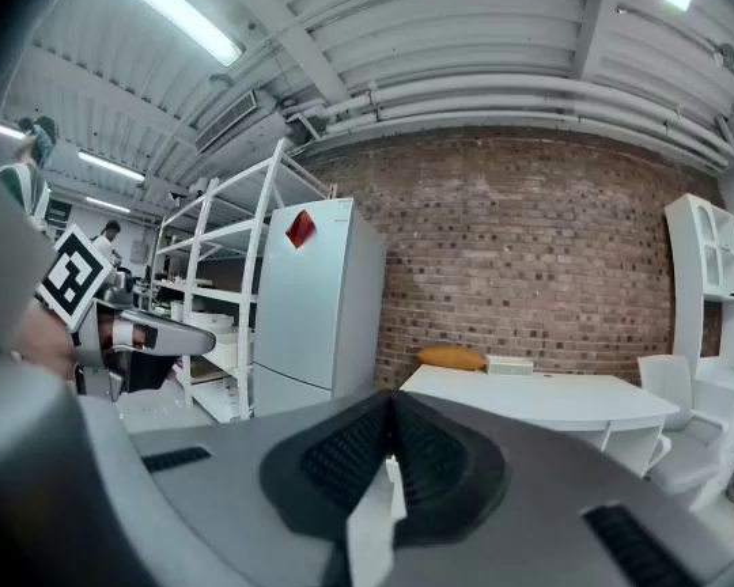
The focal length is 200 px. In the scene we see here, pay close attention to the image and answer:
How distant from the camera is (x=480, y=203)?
3.868ft

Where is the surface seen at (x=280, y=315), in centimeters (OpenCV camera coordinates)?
(-41.8, 10.8, 96.8)

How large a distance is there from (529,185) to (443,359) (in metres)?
1.301

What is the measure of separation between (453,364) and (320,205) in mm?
1076

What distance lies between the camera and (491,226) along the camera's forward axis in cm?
114.0

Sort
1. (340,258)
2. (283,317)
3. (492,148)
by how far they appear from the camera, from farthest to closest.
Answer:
(492,148)
(283,317)
(340,258)

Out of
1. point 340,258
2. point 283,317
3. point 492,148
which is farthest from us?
point 492,148

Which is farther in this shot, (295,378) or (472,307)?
(472,307)

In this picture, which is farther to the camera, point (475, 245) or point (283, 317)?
point (475, 245)

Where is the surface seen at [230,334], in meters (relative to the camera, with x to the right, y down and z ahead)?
(-0.831, 0.249, 1.139)

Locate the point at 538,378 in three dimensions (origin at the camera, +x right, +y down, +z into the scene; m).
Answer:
(0.916, 0.473, 0.836)

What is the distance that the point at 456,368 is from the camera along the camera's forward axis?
3.391 feet

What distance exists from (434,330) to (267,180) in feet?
4.528

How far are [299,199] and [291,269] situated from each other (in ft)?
2.938

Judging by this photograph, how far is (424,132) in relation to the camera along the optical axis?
1.400 meters

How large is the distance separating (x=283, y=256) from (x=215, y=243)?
1.044 metres

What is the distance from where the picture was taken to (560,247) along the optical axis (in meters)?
0.936

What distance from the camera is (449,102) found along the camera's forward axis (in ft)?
3.499

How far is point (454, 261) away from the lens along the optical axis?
1.228 meters

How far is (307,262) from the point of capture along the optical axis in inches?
36.42

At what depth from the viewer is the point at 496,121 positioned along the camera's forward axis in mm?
1133

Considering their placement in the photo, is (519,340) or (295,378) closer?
(295,378)

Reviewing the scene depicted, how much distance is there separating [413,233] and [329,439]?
1420 mm
